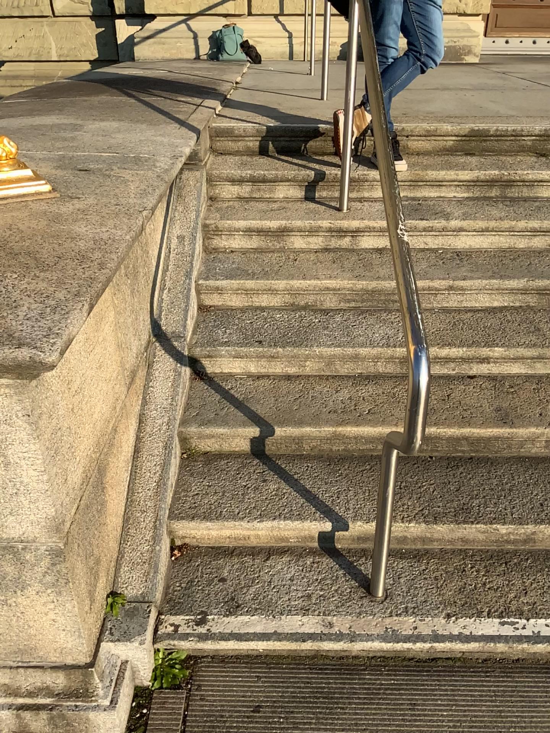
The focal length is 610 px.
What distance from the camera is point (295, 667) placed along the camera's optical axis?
67.8 inches

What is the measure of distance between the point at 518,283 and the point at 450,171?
31.5 inches

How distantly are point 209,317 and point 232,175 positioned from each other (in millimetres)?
972

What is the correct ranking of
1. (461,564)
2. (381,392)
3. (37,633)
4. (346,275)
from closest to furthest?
(37,633)
(461,564)
(381,392)
(346,275)

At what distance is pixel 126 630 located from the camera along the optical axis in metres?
1.60

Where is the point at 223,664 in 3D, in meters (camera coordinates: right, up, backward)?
(-0.14, -0.87, -1.73)

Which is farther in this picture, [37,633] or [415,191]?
[415,191]

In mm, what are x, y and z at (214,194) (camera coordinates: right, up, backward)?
(-275, 764, -2830)

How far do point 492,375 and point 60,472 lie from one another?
1590mm

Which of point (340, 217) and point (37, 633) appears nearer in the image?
point (37, 633)

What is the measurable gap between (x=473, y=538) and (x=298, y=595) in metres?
0.58

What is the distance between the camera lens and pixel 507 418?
2.16 m

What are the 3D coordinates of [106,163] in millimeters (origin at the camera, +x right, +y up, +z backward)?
(-564, 657, -2039)

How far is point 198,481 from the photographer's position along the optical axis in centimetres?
197

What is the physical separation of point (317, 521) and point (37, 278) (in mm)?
1144

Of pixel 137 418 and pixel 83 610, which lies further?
pixel 137 418

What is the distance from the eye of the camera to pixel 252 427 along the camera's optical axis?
2.09m

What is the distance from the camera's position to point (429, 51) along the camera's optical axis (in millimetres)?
2529

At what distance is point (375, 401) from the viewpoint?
2201mm

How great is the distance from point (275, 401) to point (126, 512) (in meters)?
0.67

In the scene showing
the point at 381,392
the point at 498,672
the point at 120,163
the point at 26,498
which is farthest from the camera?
the point at 381,392

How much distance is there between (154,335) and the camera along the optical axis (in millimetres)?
2074

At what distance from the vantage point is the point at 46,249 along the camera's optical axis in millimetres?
1342
